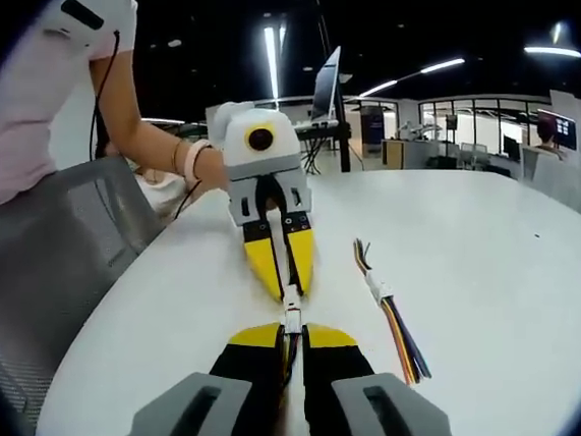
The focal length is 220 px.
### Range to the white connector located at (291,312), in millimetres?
Maybe 138 mm.

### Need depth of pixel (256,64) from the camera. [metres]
I'd say 3.647 m.

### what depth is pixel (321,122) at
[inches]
The depth is 21.4 in.

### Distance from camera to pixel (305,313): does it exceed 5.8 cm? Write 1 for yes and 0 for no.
1

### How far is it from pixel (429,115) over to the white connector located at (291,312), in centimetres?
Straight line: 681.4 cm.

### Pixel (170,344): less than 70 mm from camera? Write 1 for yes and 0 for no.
0

